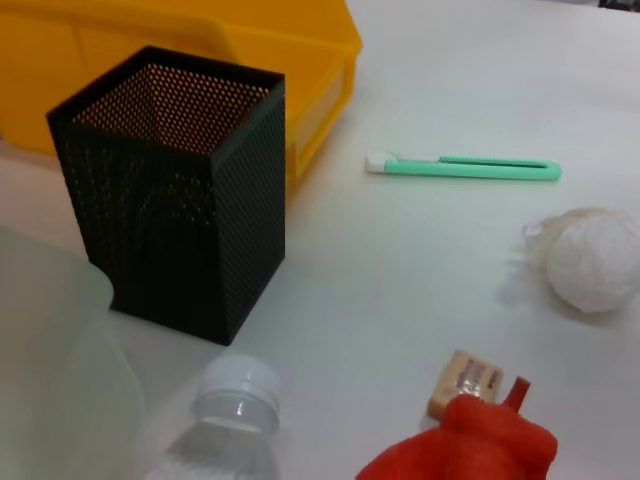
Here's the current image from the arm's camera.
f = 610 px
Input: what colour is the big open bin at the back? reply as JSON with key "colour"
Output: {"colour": "yellow"}
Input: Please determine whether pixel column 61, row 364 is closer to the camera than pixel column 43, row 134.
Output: Yes.
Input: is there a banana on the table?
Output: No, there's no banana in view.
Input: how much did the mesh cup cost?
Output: Can't tell from the photo.
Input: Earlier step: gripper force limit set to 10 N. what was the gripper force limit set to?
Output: 10 N
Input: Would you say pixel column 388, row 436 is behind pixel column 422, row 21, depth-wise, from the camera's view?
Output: No.
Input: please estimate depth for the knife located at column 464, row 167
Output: About 39.7 centimetres.
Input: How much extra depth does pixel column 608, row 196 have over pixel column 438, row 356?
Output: About 10.1 centimetres.
